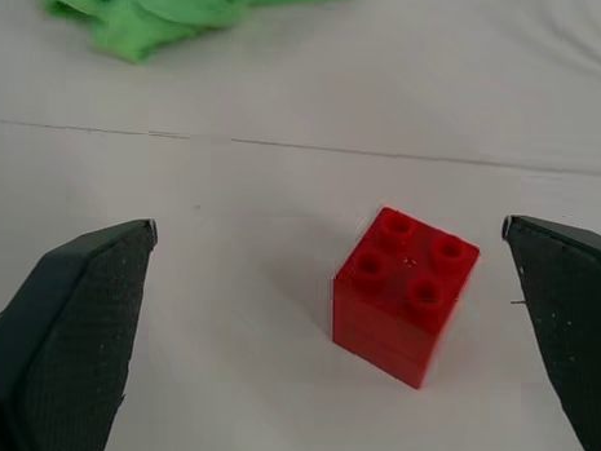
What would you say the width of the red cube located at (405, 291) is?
I'd put it at 3.2 cm.
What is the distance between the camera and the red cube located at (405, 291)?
Around 13.7 cm.
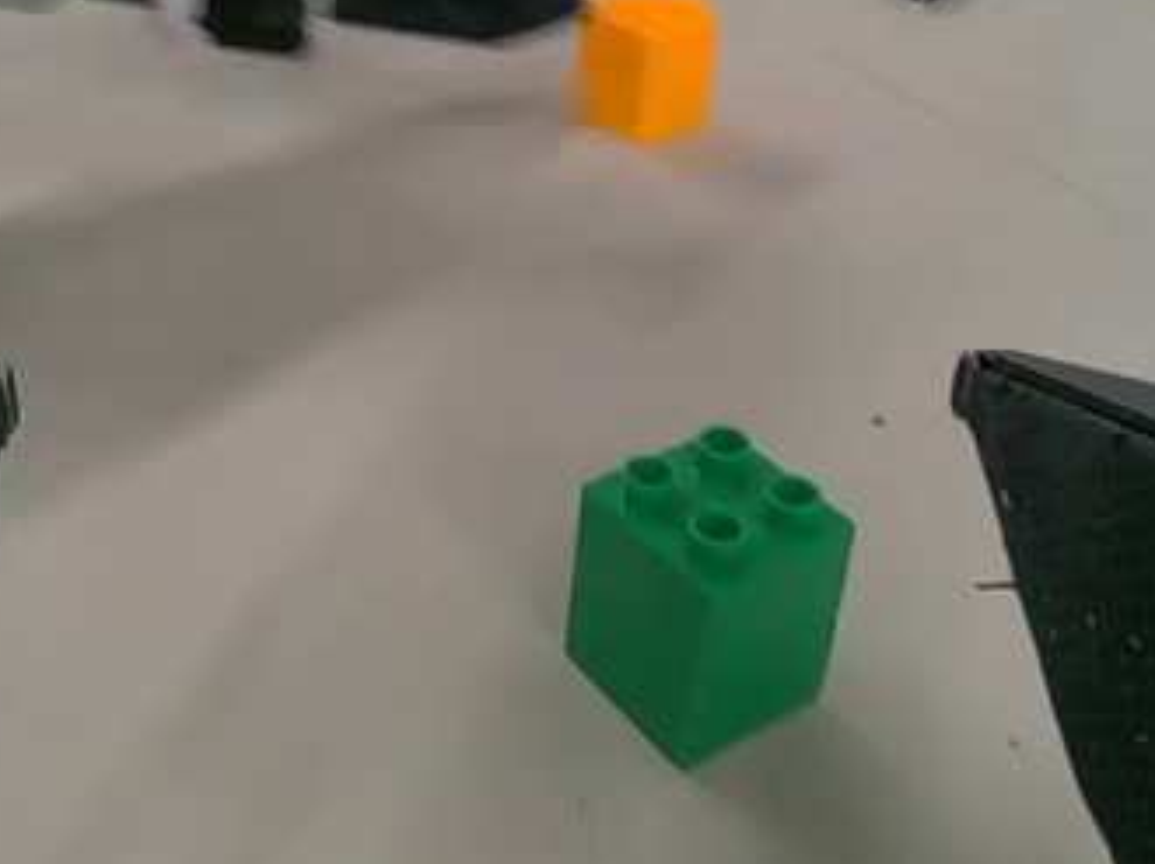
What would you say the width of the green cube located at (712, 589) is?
I'd put it at 5.3 cm.
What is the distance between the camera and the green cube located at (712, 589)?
Around 20.4 cm.
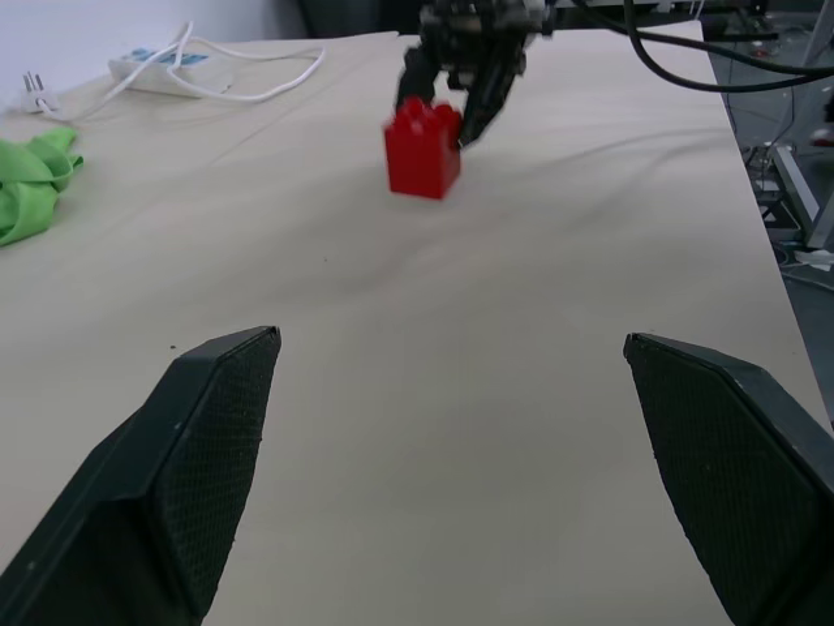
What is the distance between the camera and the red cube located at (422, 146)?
Around 33.2 cm.
